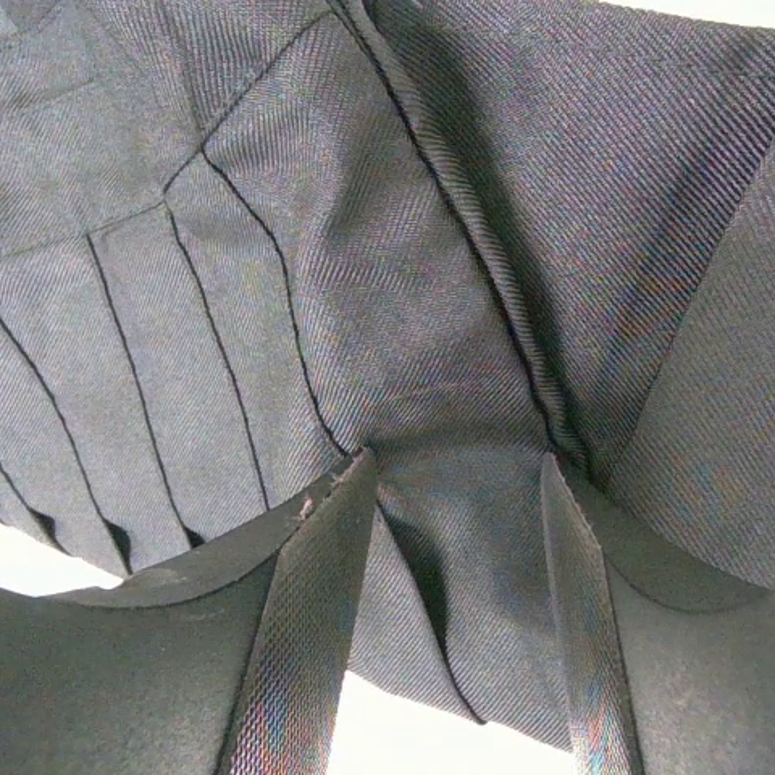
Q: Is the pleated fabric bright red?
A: No, it's dark grey.
Q: side-to-side offset of the skirt at (x=438, y=242) from fingertips
Use centimetres.
A: 0.4 cm to the left
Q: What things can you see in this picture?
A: A dark grey pleated garment, two dark gripper fingers and a white surface.
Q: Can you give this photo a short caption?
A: Gripper fingers at a grey pleated garment
